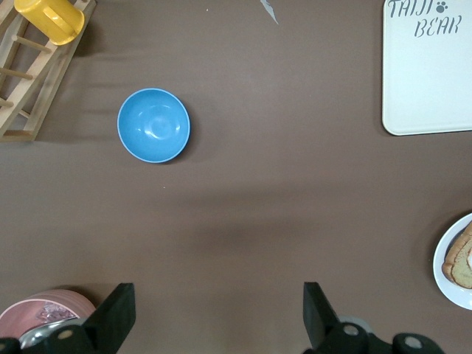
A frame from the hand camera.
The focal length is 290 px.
Any idea how far the blue bowl @ 153,117 is from the bread @ 458,262? Answer: 666 millimetres.
What depth does the camera see the pink bowl @ 18,318 at? Answer: 598 millimetres.
What's the camera's distance to the bread @ 458,262? Answer: 562 millimetres.
How much is the width of the blue bowl @ 153,117? Answer: 133 millimetres.
